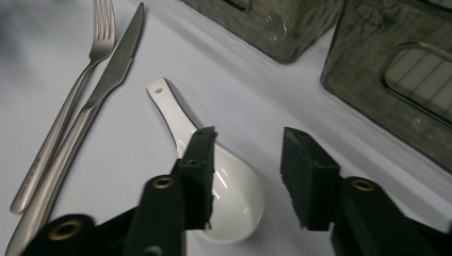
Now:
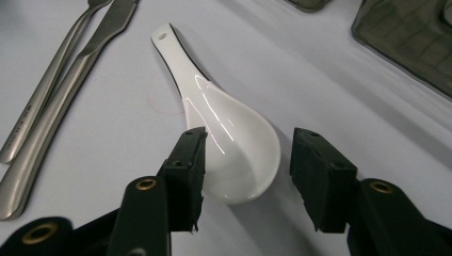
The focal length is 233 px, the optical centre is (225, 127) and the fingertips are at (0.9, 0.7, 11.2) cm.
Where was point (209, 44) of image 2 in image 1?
[199, 95]
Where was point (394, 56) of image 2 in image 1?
[357, 103]
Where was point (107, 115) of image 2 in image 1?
[109, 164]
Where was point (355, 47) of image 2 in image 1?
[324, 95]
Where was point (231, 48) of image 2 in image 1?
[218, 99]
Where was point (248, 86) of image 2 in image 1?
[234, 135]
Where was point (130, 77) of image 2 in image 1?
[129, 127]
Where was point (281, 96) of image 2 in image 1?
[263, 143]
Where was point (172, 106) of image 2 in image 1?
[167, 153]
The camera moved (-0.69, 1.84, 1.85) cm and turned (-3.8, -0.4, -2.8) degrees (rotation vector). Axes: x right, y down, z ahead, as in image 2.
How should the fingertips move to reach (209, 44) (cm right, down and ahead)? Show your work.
Same point in image 1: (199, 95)
Lens distortion: small
Without the rotation = (199, 95) rotated by (3.8, 0.4, 2.8) degrees = (202, 78)
Disparity in y = 78 - 44 = 34 px
Pixels from centre = 78 - 127 = -49 px
Depth = (focal length * move down - pixels from centre * move ahead) / disparity = (233 * 1.84 - (-49) * 1.85) / 34 = (428.72 - (-90.65)) / 34 = 519.37 / 34 = 15.3 cm
Right of the camera = (x - centre x) * depth / focal length = (209 - 225) * 15.3 / 233 = -1.1 cm
Down from the camera = (y - centre y) * depth / focal length = (44 - 127) * 15.3 / 233 = -5.5 cm
Offset = (right, down, depth) - fingertips = (-1.1, -5.5, 15.3) - (0.9, 0.7, 11.2) = (-2.0, -6.2, 4.1) cm
Between the fingers? no
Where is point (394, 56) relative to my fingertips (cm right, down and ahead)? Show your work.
Same point in image 1: (357, 103)
Lens distortion: small
Without the rotation = (357, 103) rotated by (3.8, 0.4, 2.8) degrees = (362, 94)
Disparity in y = 94 - 56 = 38 px
Pixels from centre = 94 - 127 = -33 px
Depth = (focal length * move down - pixels from centre * move ahead) / disparity = (233 * 1.84 - (-33) * 1.85) / 38 = (428.72 - (-61.05)) / 38 = 489.77 / 38 = 12.9 cm
Right of the camera: about 9.5 cm
Down from the camera: about -4.0 cm
Offset = (right, down, depth) - fingertips = (9.5, -4.0, 12.9) - (0.9, 0.7, 11.2) = (8.6, -4.7, 1.7) cm
Between the fingers? no
